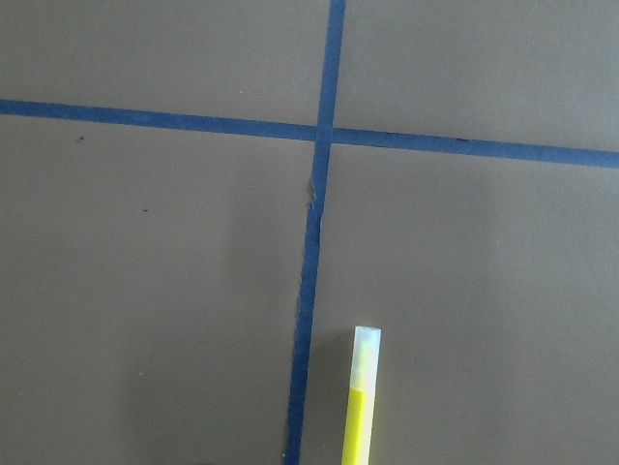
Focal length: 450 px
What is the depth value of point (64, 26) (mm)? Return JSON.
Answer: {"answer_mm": 302}
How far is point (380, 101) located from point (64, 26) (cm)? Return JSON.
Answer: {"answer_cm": 21.9}
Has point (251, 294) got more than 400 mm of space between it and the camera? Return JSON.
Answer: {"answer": false}
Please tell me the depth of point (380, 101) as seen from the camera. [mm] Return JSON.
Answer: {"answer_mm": 291}
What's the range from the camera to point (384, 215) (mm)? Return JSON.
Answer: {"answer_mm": 285}
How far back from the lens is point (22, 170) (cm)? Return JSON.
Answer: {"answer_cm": 29.5}
